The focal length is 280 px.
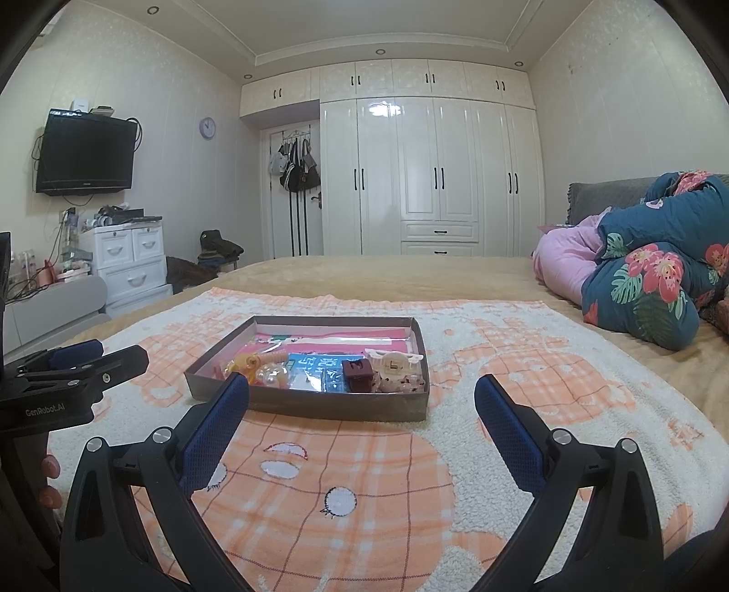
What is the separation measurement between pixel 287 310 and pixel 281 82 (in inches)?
124.35

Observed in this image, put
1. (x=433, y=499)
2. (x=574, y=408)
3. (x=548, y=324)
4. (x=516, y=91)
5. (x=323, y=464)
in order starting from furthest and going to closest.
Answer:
(x=516, y=91)
(x=548, y=324)
(x=574, y=408)
(x=323, y=464)
(x=433, y=499)

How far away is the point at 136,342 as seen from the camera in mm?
435

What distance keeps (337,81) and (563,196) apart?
2594mm

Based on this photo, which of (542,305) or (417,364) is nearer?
(417,364)

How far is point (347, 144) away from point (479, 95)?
154.6 centimetres

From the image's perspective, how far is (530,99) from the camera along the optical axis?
6.810ft

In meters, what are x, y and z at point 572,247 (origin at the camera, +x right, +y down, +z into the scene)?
(0.659, -0.164, 0.684)

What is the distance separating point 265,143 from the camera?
10.284ft

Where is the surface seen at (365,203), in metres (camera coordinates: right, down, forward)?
(0.032, -0.958, 2.695)

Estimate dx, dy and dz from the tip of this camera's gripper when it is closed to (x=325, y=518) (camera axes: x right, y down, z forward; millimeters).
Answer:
(-28, 124, 29)

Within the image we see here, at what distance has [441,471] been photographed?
199 millimetres

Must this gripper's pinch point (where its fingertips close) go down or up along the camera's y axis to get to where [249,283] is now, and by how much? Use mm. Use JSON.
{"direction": "up", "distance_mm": 96}

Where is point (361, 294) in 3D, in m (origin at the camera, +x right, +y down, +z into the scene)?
(-0.003, -0.013, 0.797)

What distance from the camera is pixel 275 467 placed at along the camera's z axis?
20.8 cm

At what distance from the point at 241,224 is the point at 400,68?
8.312 feet

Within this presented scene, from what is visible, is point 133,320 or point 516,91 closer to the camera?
point 133,320

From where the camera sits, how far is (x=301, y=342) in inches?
18.91

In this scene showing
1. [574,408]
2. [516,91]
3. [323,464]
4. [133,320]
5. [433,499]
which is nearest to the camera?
[433,499]

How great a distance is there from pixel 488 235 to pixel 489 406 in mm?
2854

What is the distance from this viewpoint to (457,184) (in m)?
2.503

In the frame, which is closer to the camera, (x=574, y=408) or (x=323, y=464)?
(x=323, y=464)

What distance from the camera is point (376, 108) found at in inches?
94.47

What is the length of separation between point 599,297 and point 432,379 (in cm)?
48.3

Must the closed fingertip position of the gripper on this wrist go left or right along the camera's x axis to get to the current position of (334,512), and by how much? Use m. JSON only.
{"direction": "left", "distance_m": 0.022}

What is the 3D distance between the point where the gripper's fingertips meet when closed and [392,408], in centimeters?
16.8

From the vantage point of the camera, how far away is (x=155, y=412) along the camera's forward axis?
0.256m
